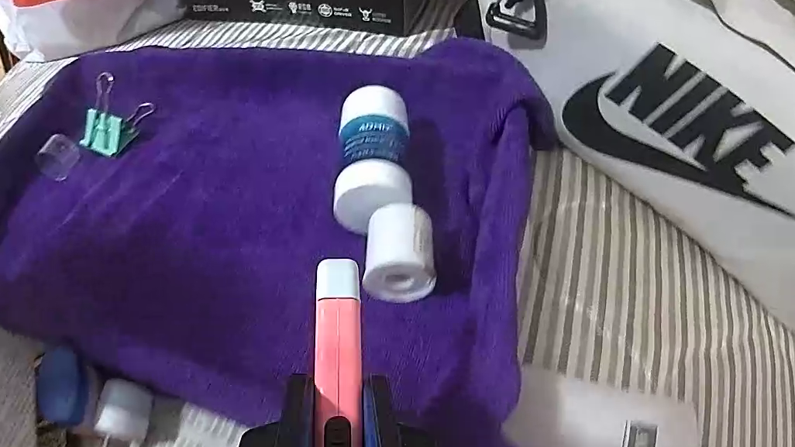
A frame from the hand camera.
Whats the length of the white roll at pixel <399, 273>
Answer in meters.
About 0.042 m
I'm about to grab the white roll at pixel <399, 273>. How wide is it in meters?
About 0.027 m
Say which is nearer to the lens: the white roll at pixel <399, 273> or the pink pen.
The pink pen
